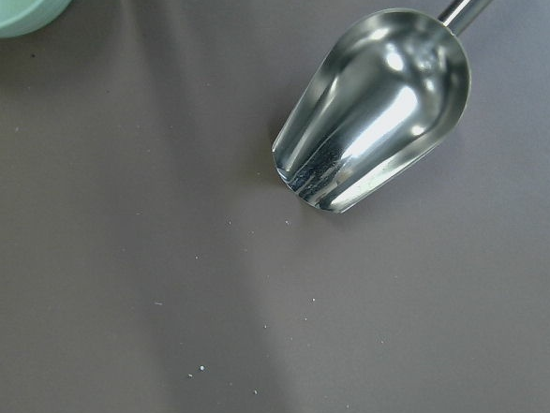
**Question:** From the camera's point of view, is the metal scoop near <379, 114> more than 600 mm away? Answer yes or no.
**Answer:** no

**Question:** Tell me the distance from the camera to point <109, 169>. Reply in plain English.
**Answer:** I'd estimate 338 mm.

**Question:** Point <312, 159> — depth? Reply in plain English.
**Answer:** Somewhere near 306 mm.

**Question:** So how far away from us is point <154, 147> in this picture? Reply in plain English.
**Answer:** It's about 335 mm away.

**Question:** distance from camera to point <98, 14>? Reply in plain English.
**Answer:** About 334 mm from the camera.

